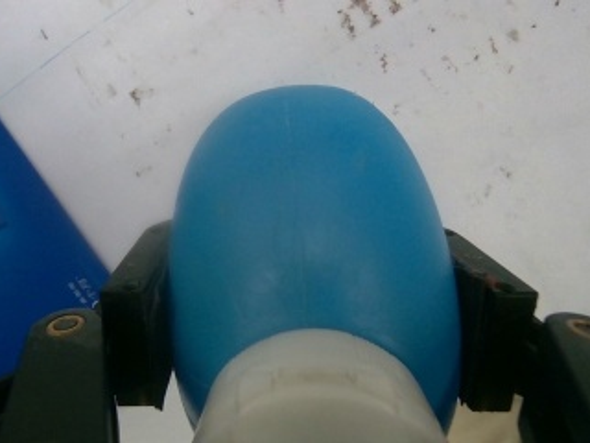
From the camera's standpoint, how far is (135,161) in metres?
0.22

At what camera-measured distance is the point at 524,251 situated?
23.9 cm

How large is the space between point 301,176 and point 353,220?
0.01 meters

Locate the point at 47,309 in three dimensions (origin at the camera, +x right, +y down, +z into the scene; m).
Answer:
(-0.120, 0.042, 0.182)

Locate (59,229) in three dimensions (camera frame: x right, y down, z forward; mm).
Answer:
(-135, 5, 217)

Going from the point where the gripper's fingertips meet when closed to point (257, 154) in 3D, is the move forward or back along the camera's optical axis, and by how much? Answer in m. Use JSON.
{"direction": "back", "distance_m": 0.027}

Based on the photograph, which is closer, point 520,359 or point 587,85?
point 520,359

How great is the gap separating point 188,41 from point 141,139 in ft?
0.19

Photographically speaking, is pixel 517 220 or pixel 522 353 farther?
pixel 517 220

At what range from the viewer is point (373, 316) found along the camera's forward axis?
0.07 metres

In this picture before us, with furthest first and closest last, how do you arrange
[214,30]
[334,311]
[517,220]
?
[517,220] → [214,30] → [334,311]

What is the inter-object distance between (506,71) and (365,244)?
0.18 m

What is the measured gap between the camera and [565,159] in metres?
0.23

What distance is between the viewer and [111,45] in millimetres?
200

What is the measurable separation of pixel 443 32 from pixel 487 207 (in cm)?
9.5

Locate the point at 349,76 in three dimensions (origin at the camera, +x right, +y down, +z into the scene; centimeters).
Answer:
(2.7, -7.4, 20.8)

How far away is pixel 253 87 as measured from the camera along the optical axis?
0.21 metres

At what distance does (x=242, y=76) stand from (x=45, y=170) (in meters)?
0.13

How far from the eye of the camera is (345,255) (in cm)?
7.7

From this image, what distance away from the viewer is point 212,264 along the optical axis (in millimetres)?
78

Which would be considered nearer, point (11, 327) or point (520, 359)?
point (520, 359)

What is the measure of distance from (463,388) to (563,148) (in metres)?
0.19

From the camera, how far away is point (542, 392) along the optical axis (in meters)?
0.07

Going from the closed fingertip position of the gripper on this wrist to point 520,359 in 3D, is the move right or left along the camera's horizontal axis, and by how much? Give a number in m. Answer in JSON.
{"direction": "right", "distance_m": 0.044}

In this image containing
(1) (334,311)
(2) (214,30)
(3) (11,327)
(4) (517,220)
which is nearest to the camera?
(1) (334,311)

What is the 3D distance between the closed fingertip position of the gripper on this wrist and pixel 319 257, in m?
0.04

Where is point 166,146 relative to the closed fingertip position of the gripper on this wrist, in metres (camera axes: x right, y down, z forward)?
(-0.069, -0.049, 0.101)
